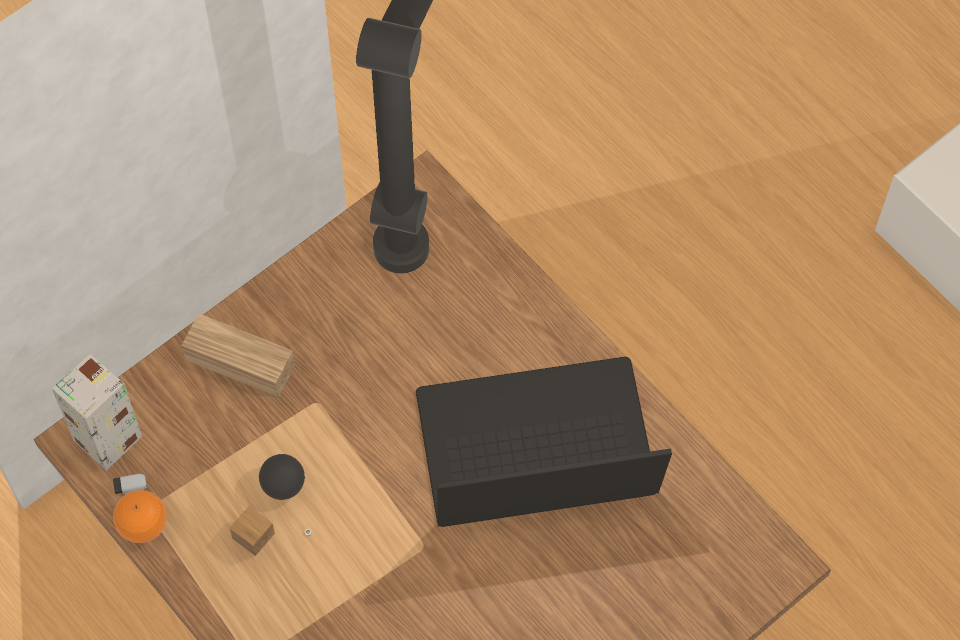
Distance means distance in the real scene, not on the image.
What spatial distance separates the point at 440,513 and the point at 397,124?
22.00 inches

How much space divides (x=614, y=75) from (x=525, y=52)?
187 millimetres

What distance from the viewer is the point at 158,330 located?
3.999 metres

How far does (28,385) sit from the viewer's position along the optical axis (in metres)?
3.810

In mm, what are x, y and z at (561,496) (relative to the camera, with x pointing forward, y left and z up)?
(3234, -116, -252)

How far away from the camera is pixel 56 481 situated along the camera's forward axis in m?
4.169

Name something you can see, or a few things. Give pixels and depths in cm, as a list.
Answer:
- laptop [537,437]: 333.7 cm
- box [97,411]: 316.3 cm

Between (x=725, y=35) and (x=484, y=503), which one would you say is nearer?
(x=484, y=503)

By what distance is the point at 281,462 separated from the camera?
326.2 cm

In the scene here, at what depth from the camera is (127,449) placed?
333.6cm

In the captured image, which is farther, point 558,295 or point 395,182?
point 558,295

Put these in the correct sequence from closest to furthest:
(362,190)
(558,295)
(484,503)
(484,503)
(558,295)
(362,190)

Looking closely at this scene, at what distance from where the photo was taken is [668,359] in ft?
14.090

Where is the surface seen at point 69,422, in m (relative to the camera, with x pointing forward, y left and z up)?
(3.260, 0.591, -0.148)

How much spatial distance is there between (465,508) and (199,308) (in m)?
1.008

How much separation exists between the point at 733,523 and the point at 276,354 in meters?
0.716

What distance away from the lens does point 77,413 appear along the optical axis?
3.163m

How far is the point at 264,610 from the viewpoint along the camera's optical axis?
3235mm
